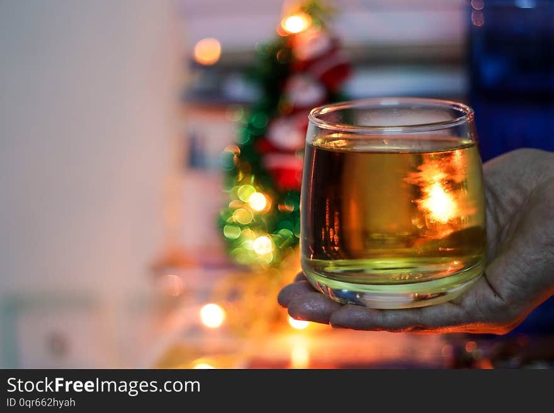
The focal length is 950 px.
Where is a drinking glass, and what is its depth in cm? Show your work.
Location: (393, 202)
Opposite edges: (391, 100), (393, 307)
Apparent size = sqrt((393 - 391)^2 + (307 - 100)^2) = 207 px
Real size ≈ 9.1 cm
Depth = focal length * real size / apparent size = 950 * 9.1 / 207 = 41.8 cm
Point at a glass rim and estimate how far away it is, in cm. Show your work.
Location: (391, 104)
Opposite edges: (308, 116), (473, 112)
Apparent size = sqrt((473 - 308)^2 + (116 - 112)^2) = 165 px
Real size ≈ 7.7 cm
Depth = focal length * real size / apparent size = 950 * 7.7 / 165 = 44.3 cm
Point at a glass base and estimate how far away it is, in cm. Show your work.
Location: (396, 290)
Opposite edges: (316, 289), (476, 280)
Apparent size = sqrt((476 - 316)^2 + (289 - 280)^2) = 160 px
Real size ≈ 7.1 cm
Depth = focal length * real size / apparent size = 950 * 7.1 / 160 = 42.2 cm
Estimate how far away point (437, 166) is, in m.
0.409
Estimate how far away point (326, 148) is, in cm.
42.2
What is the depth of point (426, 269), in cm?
41.5
